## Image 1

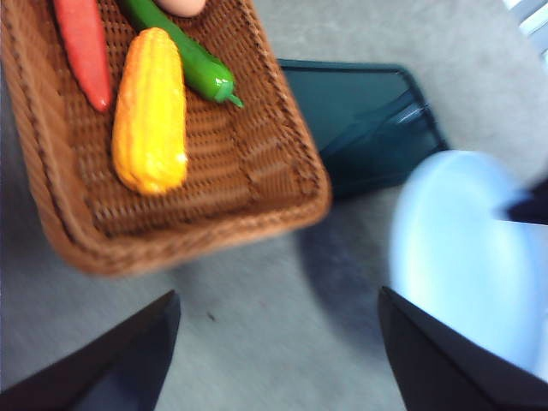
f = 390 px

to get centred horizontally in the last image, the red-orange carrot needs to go right.
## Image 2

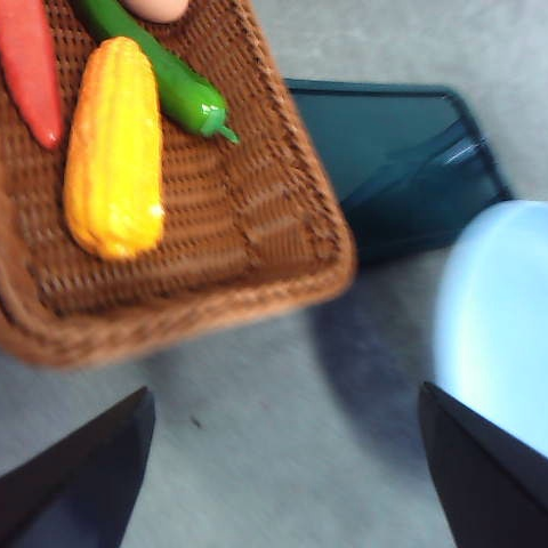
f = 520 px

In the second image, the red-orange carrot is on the left.
